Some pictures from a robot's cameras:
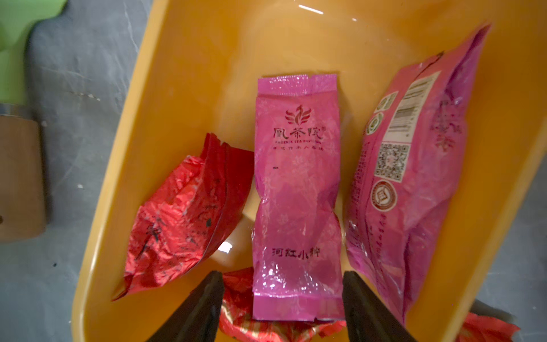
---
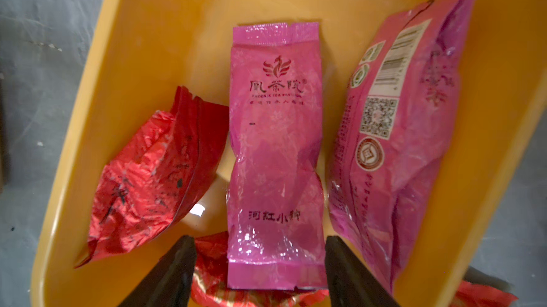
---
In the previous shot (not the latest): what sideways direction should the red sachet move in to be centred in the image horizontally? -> right
